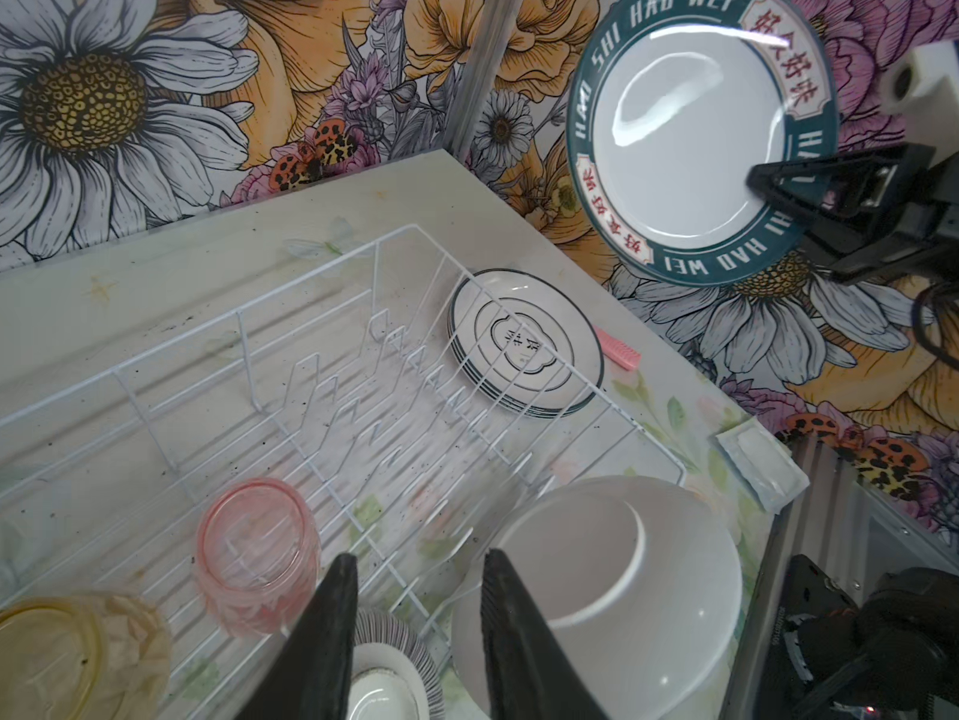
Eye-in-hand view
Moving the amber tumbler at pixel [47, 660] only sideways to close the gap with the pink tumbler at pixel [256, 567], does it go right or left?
right
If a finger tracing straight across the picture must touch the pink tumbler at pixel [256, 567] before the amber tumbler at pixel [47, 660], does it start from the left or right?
right
